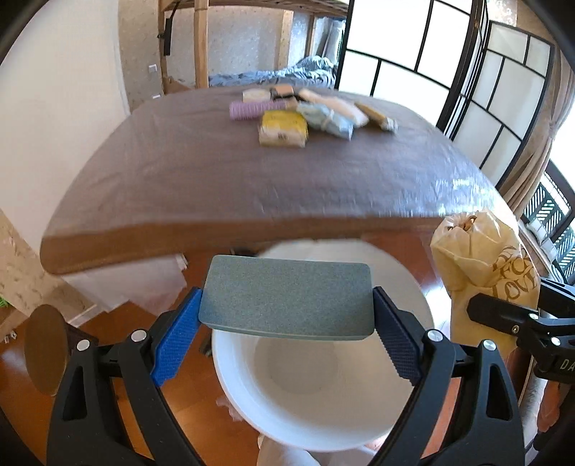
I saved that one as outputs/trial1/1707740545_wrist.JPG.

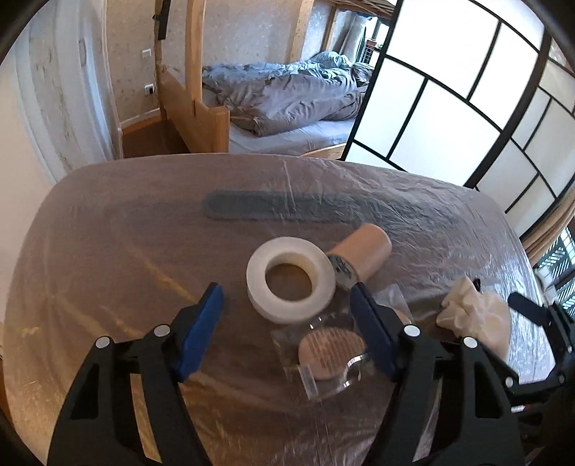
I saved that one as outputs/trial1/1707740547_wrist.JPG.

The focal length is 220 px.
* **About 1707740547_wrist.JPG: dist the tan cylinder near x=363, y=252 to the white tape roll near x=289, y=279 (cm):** 5
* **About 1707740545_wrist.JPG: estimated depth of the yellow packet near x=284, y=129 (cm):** 23
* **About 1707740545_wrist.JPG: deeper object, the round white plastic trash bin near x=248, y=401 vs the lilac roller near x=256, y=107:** lilac roller
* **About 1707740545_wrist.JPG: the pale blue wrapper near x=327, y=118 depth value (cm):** 24
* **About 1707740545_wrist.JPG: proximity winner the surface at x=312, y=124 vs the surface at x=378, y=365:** surface at x=312, y=124
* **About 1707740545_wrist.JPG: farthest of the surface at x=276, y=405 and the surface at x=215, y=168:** surface at x=276, y=405
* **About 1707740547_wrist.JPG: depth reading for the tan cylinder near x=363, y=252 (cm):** 12
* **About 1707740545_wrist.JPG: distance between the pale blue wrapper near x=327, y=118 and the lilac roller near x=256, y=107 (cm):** 11
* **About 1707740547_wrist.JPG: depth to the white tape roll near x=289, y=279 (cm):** 13
